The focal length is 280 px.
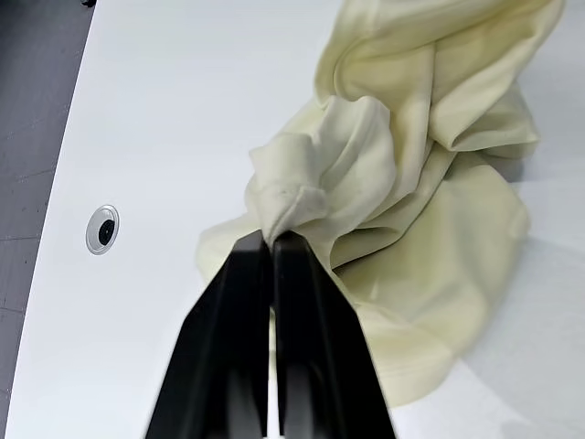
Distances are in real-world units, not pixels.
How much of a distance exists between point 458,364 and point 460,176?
0.350ft

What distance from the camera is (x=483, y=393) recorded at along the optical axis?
14.8cm

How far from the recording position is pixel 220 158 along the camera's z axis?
29.0 cm

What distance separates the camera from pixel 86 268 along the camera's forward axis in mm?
357

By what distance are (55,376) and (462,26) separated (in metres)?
0.504

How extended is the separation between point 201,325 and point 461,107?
0.517 feet

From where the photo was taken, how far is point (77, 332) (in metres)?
0.334

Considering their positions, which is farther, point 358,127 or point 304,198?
point 358,127

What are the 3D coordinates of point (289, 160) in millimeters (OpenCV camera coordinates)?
(-1, -27, 103)

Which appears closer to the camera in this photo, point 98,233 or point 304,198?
point 304,198

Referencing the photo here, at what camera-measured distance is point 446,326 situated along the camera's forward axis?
0.149 meters

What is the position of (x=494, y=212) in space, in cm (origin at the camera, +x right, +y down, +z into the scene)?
(11.2, -1.1, 15.3)

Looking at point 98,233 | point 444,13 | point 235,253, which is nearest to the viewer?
point 235,253

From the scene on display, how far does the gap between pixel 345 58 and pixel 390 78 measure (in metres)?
0.026

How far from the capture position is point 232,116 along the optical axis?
0.971 ft

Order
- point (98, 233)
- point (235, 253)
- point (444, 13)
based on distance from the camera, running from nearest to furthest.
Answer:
point (235, 253)
point (444, 13)
point (98, 233)

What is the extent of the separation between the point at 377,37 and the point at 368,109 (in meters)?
0.034

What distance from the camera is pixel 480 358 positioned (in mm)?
150

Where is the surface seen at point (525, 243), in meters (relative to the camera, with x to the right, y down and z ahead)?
(0.127, 0.007, 0.151)

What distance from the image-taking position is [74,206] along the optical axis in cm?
40.7

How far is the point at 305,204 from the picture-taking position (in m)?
0.091

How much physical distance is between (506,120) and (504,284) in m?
0.088

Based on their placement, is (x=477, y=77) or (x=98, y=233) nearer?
(x=477, y=77)
